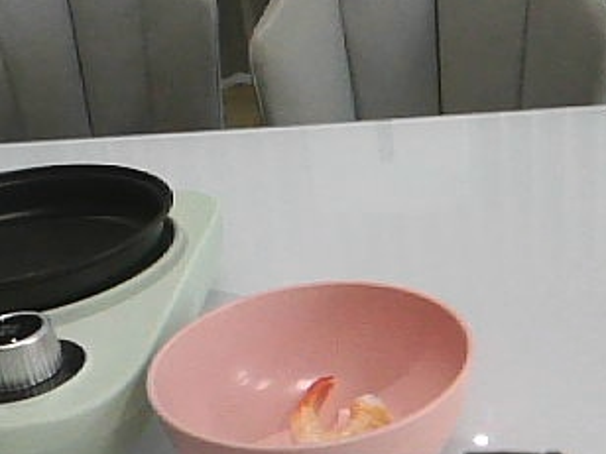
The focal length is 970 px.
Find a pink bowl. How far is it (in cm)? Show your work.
Pixel: (225, 384)
Endpoints: (171, 441), (467, 333)
Apparent size = √((467 - 171)² + (441 - 333)²) = 315 px
Physical size ≈ 12.8 cm
Depth = focal length × physical size / apparent size = 970 × 12.8 / 315 = 39.4 cm
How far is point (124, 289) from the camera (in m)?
0.460
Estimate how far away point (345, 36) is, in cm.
130.9
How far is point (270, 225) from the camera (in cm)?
68.5
